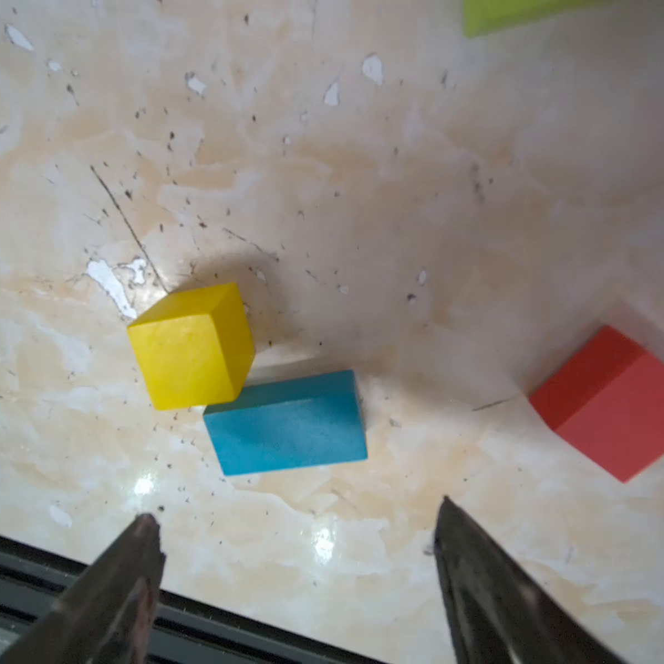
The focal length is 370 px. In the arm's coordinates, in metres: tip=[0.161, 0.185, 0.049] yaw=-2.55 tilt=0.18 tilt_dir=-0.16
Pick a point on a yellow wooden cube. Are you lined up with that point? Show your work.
Yellow wooden cube: at (190, 345)
Where the gripper would land: (313, 461)
Offset right in the image ≈ -0.032 m
Offset up in the image ≈ 0.042 m
Image right, in the arm's axes = (cos(yaw), sin(yaw)) = (cos(-2.55), sin(-2.55)) = (-0.830, -0.558)
Image up, in the arm's axes = (-sin(yaw), cos(yaw)) = (0.558, -0.830)
Move = offset right × image right + offset up × image up = -0.032 × (-0.830, -0.558) + 0.042 × (0.558, -0.830) = (0.050, -0.017) m
Target = tip + move = (0.161, 0.185) + (0.050, -0.017) = (0.211, 0.168) m
Distance to move = √(0.050² + (-0.017)²) = 0.053 m
Lined up (within 0.02 m)? 0.053 ≥ 0.02, so no
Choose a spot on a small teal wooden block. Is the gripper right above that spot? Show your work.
Small teal wooden block: at (288, 423)
Where the gripper would land: (313, 461)
Offset right in the image ≈ -0.008 m
Offset up in the image ≈ 0.013 m
Image right, in the arm's axes = (cos(yaw), sin(yaw)) = (cos(-2.55), sin(-2.55)) = (-0.830, -0.558)
Image up, in the arm's axes = (-sin(yaw), cos(yaw)) = (0.558, -0.830)
Move = offset right × image right + offset up × image up = -0.008 × (-0.830, -0.558) + 0.013 × (0.558, -0.830) = (0.014, -0.006) m
Target = tip + move = (0.161, 0.185) + (0.014, -0.006) = (0.175, 0.179) m
Distance to move = √(0.014² + (-0.006)²) = 0.015 m
Lined up (within 0.02 m)? 0.015 < 0.02, so yes
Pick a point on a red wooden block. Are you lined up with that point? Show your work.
Red wooden block: at (622, 403)
Where the gripper would land: (313, 461)
Offset right in the image ≈ 0.082 m
Offset up in the image ≈ 0.028 m
Image right, in the arm's axes = (cos(yaw), sin(yaw)) = (cos(-2.55), sin(-2.55)) = (-0.830, -0.558)
Image up, in the arm's axes = (-sin(yaw), cos(yaw)) = (0.558, -0.830)
Move = offset right × image right + offset up × image up = 0.082 × (-0.830, -0.558) + 0.028 × (0.558, -0.830) = (-0.052, -0.069) m
Target = tip + move = (0.161, 0.185) + (-0.052, -0.069) = (0.109, 0.116) m
Distance to move = √((-0.052)² + (-0.069)²) = 0.086 m
Lined up (within 0.02 m)? 0.086 ≥ 0.02, so no
